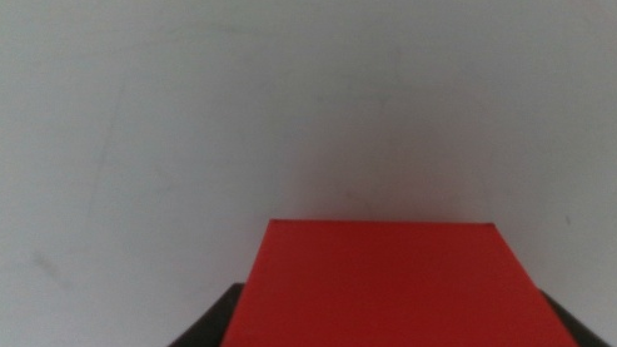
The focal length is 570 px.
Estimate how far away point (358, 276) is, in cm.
11.0
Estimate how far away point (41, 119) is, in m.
0.13
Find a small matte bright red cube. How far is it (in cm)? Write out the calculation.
Location: (394, 313)
Edge pixels: (235, 311), (552, 311)
Size in the image = 552 - 235 = 317 px
Physical size: about 5.6 cm
Depth = focal length * physical size / size in the image = 570 * 5.6 / 317 = 10.1 cm
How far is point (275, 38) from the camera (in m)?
0.13
